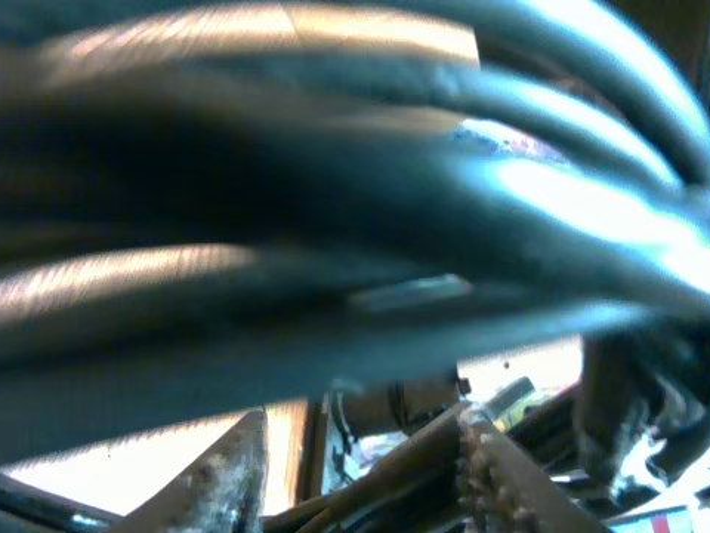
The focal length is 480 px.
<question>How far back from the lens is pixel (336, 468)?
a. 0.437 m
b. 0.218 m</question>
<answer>a.</answer>
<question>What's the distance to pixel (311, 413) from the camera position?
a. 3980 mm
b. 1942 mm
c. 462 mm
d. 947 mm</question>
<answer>c.</answer>
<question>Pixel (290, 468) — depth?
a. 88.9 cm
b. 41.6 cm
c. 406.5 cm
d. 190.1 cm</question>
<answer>b.</answer>
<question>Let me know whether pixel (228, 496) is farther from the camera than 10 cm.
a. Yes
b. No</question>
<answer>b.</answer>
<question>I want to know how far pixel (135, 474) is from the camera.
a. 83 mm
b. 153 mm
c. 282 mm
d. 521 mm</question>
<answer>c.</answer>
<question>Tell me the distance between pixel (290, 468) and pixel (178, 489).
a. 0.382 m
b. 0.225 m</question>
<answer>a.</answer>
